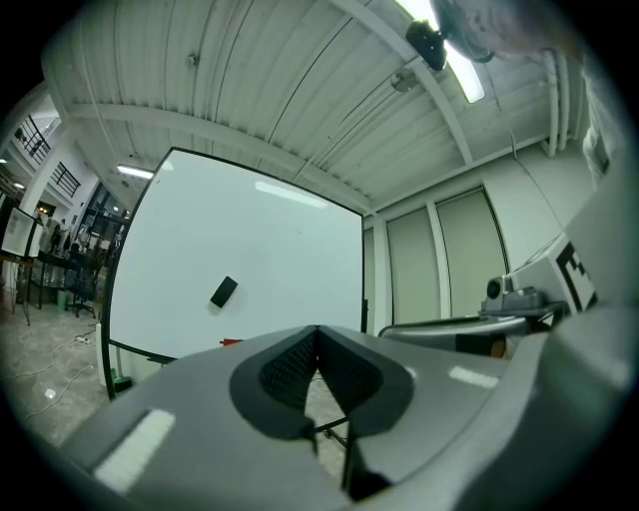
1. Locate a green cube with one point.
I'd need a view that shows the green cube, and this one doesn't.
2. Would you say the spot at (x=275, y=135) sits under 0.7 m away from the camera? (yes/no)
no
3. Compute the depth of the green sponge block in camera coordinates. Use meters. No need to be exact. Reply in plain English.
This photo doesn't show any green sponge block.
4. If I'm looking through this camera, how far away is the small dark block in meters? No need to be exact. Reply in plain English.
The camera is separated from the small dark block by 0.4 m.
